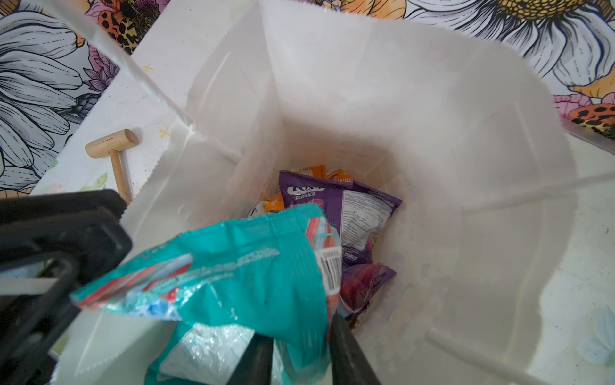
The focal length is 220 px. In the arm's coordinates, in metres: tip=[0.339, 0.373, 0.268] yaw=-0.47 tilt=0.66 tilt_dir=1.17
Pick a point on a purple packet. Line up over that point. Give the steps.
Purple packet: at (346, 206)
Spot straight below the gripper: (298, 327)
Gap right in the image ≈ 0.041 m
Gap up in the image ≈ 0.069 m
Image right, in the arm's axes = (cos(yaw), sin(yaw)) = (cos(-0.47), sin(-0.47)) = (0.892, -0.453)
Image up, in the arm's axes = (-sin(yaw), cos(yaw)) = (0.453, 0.892)
Move = gap right × image right + gap up × image up = 0.041 × (0.892, -0.453) + 0.069 × (0.453, 0.892) = (0.068, 0.043) m
New position = tip + move = (0.339, 0.373) + (0.068, 0.043) = (0.407, 0.416) m
Distance to move = √(0.068² + 0.043²) = 0.080 m
Lined up before the move (within 0.02 m)? 0.080 ≥ 0.02, so no
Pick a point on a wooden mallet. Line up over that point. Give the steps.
Wooden mallet: at (114, 150)
Spot straight below the gripper: (298, 327)
Gap right in the image ≈ -0.331 m
Gap up in the image ≈ 0.188 m
Image right, in the arm's axes = (cos(yaw), sin(yaw)) = (cos(-0.47), sin(-0.47)) = (0.892, -0.453)
Image up, in the arm's axes = (-sin(yaw), cos(yaw)) = (0.453, 0.892)
Move = gap right × image right + gap up × image up = -0.331 × (0.892, -0.453) + 0.188 × (0.453, 0.892) = (-0.210, 0.318) m
New position = tip + move = (0.339, 0.373) + (-0.210, 0.318) = (0.129, 0.691) m
Distance to move = √((-0.210)² + 0.318²) = 0.381 m
Lined up before the move (within 0.02 m)? 0.381 ≥ 0.02, so no
